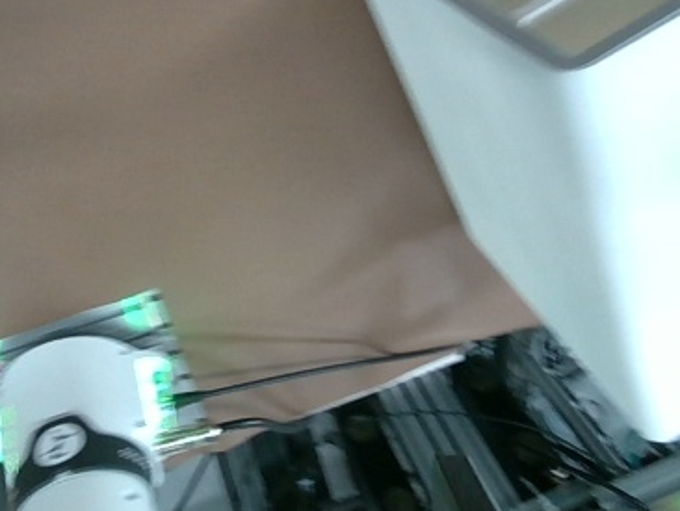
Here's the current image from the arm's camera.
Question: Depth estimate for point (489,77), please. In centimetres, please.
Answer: approx. 42 cm

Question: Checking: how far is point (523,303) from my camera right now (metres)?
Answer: approx. 0.88 m

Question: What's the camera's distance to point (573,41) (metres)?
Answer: approx. 0.37 m

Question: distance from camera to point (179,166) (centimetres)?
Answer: approx. 60 cm

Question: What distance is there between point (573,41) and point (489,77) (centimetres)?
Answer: approx. 6 cm

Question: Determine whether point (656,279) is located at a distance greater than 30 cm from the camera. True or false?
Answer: true

